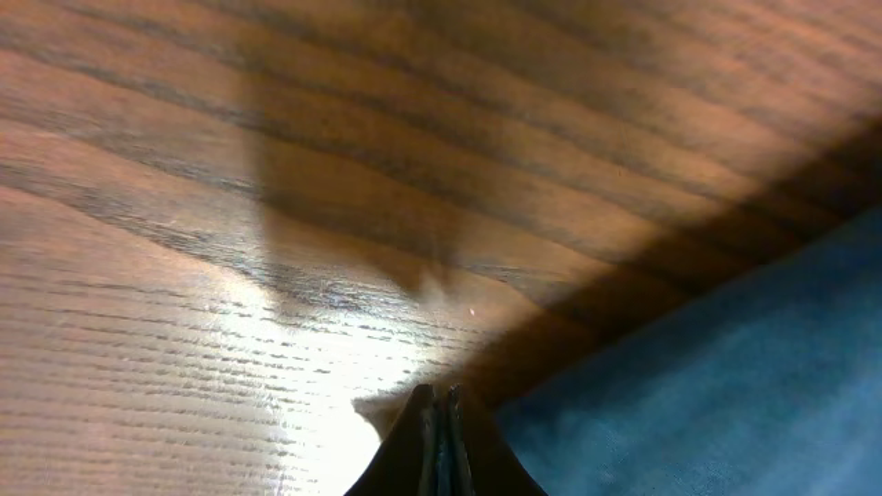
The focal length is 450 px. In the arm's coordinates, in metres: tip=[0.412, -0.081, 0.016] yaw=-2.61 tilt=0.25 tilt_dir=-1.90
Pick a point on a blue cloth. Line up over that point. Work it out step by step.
Blue cloth: pixel (726, 405)
Spot straight below the gripper: (420, 344)
Gap right in the image ≈ 0.082 m
Gap up in the image ≈ -0.016 m
Image right, in the arm's axes = (cos(yaw), sin(yaw)) = (cos(-2.61), sin(-2.61)) = (-0.862, -0.507)
Image up, in the arm's axes = (-sin(yaw), cos(yaw)) = (0.507, -0.862)
Move = gap right × image right + gap up × image up = 0.082 × (-0.862, -0.507) + (-0.016) × (0.507, -0.862) = (-0.079, -0.028) m
Target = tip + move = (0.412, -0.081) + (-0.079, -0.028) = (0.333, -0.109) m
Length of the move = √((-0.079)² + (-0.028)²) = 0.084 m
Lined up before moving (within 0.02 m)? 0.084 ≥ 0.02, so no
